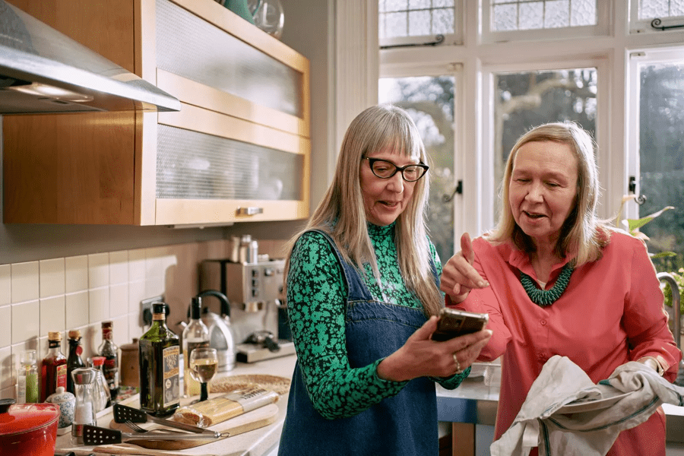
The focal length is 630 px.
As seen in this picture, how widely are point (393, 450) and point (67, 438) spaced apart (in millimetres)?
915

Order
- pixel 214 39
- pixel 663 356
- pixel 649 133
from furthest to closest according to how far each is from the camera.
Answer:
pixel 649 133, pixel 214 39, pixel 663 356

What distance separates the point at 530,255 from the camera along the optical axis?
1.50m

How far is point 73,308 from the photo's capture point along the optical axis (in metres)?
1.92

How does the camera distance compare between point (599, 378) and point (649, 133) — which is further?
point (649, 133)

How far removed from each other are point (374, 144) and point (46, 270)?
114 centimetres

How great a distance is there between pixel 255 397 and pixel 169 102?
92cm

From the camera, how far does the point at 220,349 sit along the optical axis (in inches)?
93.8

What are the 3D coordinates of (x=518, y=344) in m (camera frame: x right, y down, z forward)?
(0.40, 0.27, 1.42)

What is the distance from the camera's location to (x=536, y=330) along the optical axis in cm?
141

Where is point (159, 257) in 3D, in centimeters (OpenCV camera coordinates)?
(-71, 11, 242)

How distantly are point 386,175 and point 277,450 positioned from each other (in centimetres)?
97

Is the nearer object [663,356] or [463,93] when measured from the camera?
[663,356]

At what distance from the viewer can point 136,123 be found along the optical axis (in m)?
1.65

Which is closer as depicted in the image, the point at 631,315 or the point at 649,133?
the point at 631,315

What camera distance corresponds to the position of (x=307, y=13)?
113 inches

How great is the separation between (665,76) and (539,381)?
6.42 feet

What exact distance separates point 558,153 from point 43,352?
1.50 meters

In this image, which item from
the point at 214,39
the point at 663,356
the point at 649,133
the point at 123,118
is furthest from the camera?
the point at 649,133

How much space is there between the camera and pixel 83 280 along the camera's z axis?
1975 millimetres

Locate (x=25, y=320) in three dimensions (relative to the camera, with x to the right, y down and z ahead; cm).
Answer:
(-88, 26, 174)

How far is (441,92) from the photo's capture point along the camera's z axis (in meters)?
2.95

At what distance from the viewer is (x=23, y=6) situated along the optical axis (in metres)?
1.69
